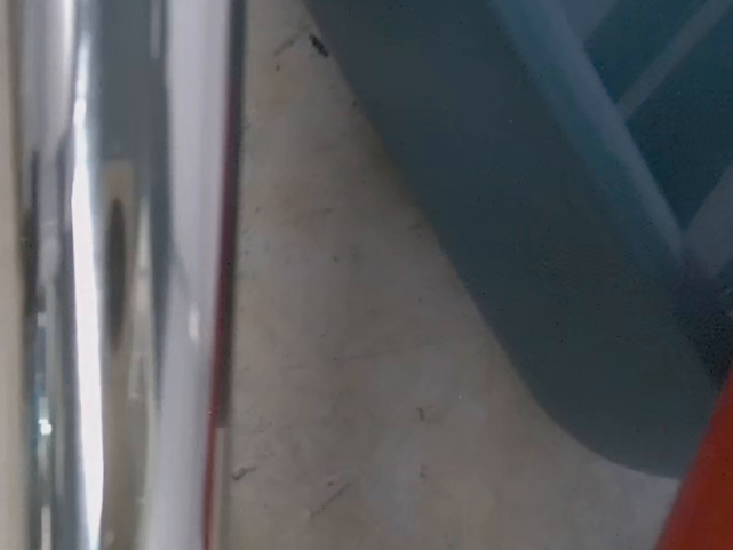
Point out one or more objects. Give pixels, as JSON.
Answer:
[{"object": "chrome shaft", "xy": [124, 249]}]

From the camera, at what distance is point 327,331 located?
0.589 ft

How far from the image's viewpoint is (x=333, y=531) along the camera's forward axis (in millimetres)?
175

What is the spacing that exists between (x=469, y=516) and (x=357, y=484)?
2.9 cm

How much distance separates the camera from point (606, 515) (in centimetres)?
20.7

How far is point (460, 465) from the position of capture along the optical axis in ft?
0.625

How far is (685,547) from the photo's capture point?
103 millimetres

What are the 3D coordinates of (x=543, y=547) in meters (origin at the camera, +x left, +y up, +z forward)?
(-0.039, -0.061, 0.198)

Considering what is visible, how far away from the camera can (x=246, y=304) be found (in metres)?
0.171

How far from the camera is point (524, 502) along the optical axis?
7.76 inches

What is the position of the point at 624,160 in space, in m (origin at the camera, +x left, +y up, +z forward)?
(-0.035, 0.014, 0.135)

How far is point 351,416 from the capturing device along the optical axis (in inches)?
7.07
